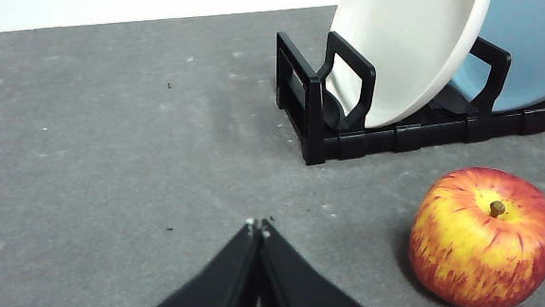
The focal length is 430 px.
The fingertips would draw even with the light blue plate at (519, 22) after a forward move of 12.3 in.
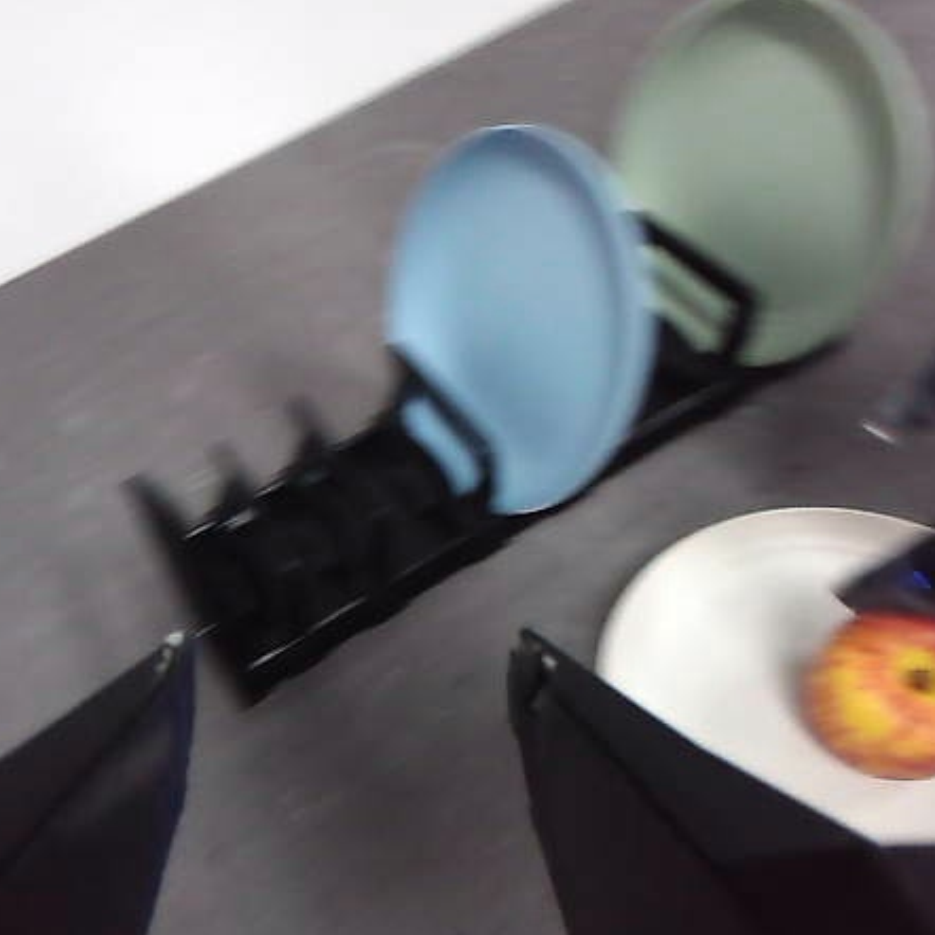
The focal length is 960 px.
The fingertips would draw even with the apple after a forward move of 8.6 in.
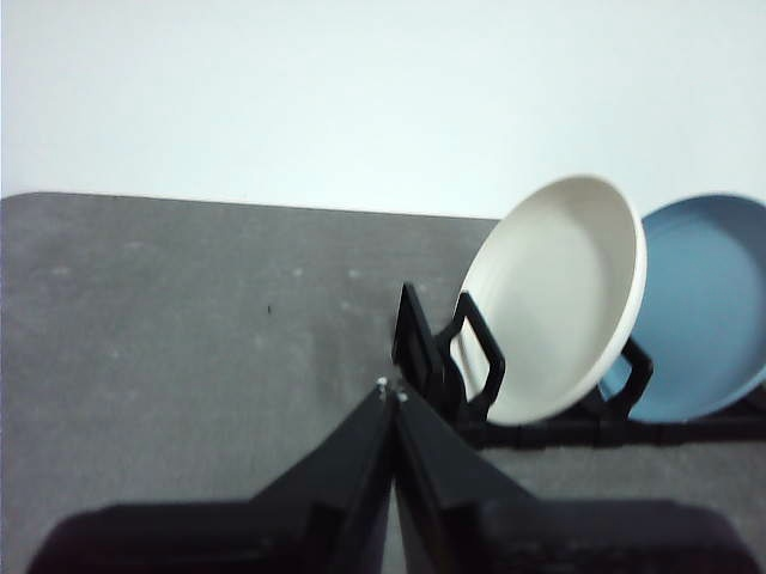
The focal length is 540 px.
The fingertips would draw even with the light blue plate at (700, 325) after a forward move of 11.4 in.
